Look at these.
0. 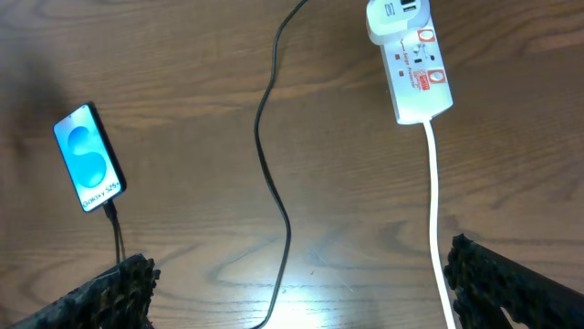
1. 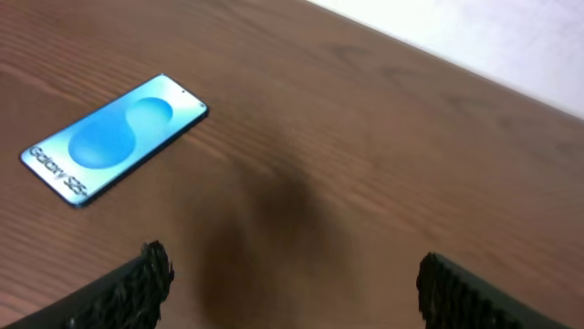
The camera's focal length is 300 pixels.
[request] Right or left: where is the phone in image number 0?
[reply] left
